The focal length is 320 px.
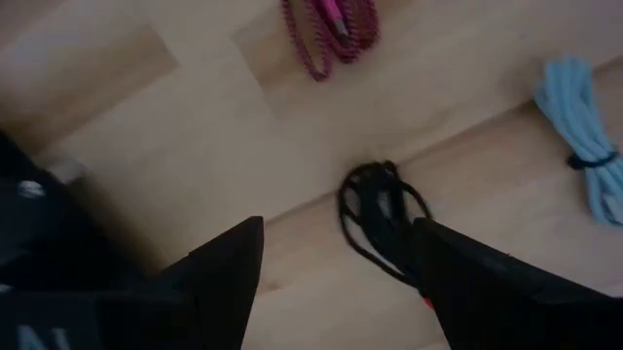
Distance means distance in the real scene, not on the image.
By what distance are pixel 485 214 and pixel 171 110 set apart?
181 millimetres

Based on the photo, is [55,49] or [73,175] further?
[73,175]

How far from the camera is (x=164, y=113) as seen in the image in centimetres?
16.0

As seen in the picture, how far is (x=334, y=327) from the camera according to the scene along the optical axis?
218mm

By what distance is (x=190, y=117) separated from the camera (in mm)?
161

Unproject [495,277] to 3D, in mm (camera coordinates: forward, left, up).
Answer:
(65, -38, -21)

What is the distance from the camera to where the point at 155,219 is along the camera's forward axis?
0.19m

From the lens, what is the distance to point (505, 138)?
0.16 meters

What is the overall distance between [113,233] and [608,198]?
0.28 meters

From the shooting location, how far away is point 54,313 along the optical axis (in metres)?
0.03

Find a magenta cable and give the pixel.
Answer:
[331,30]

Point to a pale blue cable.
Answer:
[589, 157]

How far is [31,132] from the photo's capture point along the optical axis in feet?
0.54

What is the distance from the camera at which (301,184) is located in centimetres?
17.5

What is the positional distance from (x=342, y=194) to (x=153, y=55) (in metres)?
0.12

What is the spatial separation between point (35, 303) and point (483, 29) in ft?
0.56

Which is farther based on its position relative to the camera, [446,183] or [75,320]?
[446,183]

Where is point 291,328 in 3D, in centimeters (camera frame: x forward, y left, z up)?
(21.9, 1.5, -10.5)

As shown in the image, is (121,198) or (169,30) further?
(121,198)
